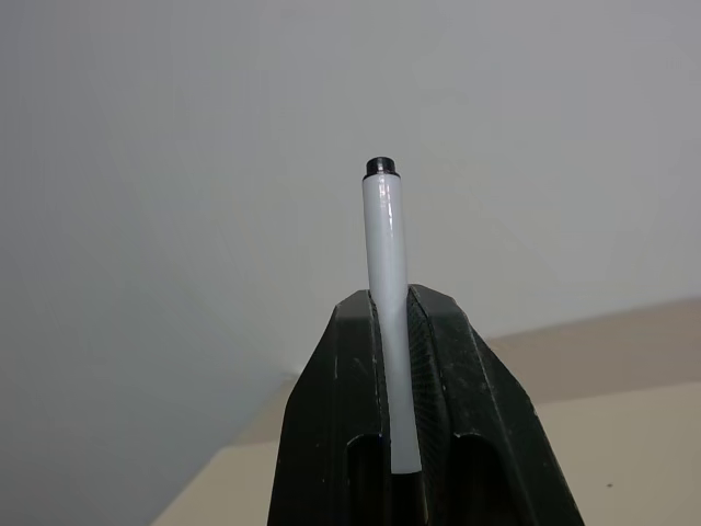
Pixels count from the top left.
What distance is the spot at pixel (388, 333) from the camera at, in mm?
Relative to the camera, the spot at pixel (388, 333) sits at a depth of 90 millimeters.
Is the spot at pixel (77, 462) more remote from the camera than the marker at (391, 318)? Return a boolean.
True
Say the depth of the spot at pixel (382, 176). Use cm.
In this image, the depth of the spot at pixel (382, 176) is roughly 10.2 centimeters.
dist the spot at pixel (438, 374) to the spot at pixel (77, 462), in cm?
The vector from the spot at pixel (438, 374) to the spot at pixel (77, 462) has a length of 98.0 centimeters.
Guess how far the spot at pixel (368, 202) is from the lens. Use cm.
In camera coordinates, the spot at pixel (368, 202) has a depth of 10.3 centimeters.
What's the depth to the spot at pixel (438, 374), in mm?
From the lens, the spot at pixel (438, 374) is about 65 millimeters away.
